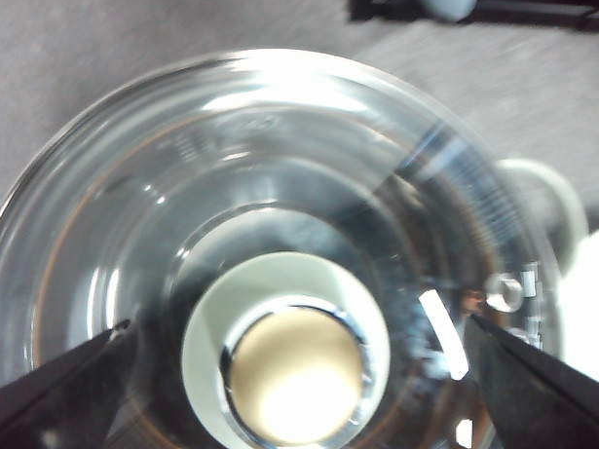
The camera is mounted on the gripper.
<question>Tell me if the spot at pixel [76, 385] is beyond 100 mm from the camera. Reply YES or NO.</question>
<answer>NO</answer>
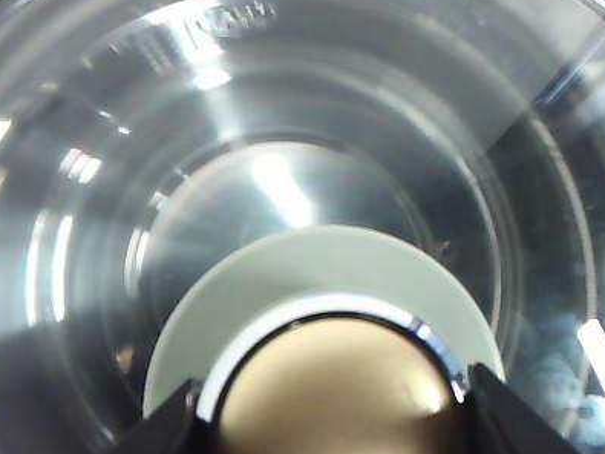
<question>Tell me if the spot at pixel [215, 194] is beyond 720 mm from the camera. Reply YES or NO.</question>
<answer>NO</answer>
